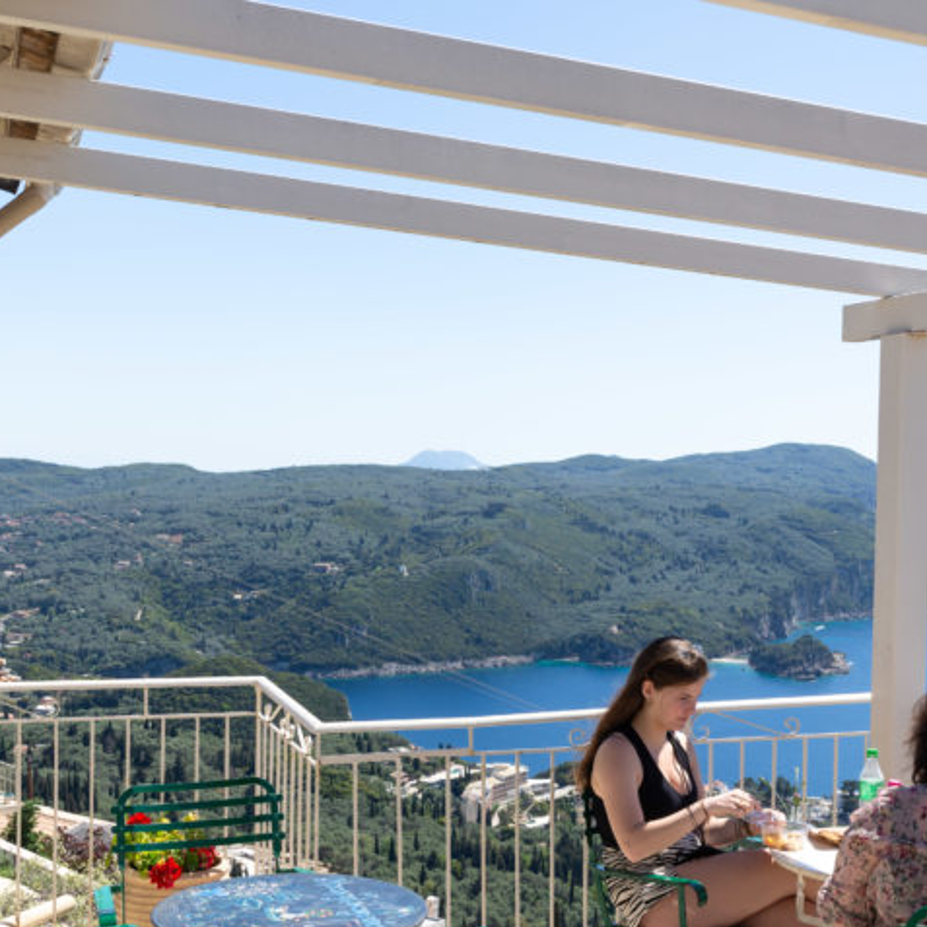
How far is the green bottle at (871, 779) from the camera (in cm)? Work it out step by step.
Edges: (873, 747), (859, 805)
Real size ≈ 18.7 cm
Size in the image = sqrt((873 - 859)^2 + (805 - 747)^2) = 60 px
Focal length ≈ 1350 px
Distance = focal length * real size / size in the image = 1350 * 18.7 / 60 = 420.8 cm
